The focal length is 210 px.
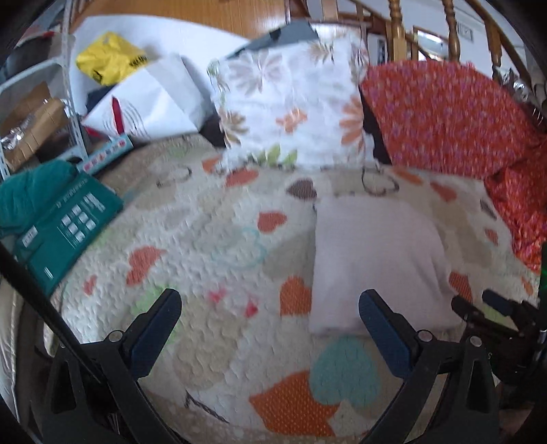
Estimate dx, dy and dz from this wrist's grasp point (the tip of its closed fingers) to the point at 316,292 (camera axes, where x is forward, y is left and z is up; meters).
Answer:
(0.106, -0.054, -0.040)

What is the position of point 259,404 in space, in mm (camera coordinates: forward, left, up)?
(167, 12, -189)

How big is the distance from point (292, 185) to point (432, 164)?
0.48 metres

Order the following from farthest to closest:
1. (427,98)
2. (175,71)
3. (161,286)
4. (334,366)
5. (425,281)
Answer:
(175,71) > (427,98) > (161,286) > (425,281) > (334,366)

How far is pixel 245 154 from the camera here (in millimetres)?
530

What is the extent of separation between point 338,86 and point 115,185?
2.146ft

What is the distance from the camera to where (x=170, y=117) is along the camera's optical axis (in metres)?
0.58

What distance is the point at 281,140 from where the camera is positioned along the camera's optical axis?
49.6cm

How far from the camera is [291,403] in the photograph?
0.17 metres

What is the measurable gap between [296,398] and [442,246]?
299mm

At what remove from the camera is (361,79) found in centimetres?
42.0

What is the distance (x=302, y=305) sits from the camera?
0.843 ft

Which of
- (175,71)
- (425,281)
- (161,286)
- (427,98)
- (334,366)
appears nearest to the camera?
(334,366)

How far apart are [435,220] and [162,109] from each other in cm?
82.8

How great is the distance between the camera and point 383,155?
1.783ft

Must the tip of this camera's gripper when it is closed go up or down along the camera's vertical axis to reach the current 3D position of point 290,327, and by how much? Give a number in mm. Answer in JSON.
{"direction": "down", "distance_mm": 85}

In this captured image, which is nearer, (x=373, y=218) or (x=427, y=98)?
(x=373, y=218)

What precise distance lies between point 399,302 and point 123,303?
39.0 centimetres

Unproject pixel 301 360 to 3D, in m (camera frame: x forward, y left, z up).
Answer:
(0.201, -0.034, -0.147)

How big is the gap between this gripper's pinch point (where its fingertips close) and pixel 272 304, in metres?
0.15

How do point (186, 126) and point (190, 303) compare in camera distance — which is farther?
point (186, 126)

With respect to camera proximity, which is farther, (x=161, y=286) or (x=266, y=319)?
(x=161, y=286)

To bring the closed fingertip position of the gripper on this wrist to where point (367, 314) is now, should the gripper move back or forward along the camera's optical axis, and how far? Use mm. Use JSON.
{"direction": "back", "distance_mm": 38}

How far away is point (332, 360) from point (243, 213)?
30.8cm

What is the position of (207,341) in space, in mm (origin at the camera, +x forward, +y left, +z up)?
(221, 77, -137)

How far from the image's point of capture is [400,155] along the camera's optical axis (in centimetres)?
52.9

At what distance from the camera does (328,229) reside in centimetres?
28.9
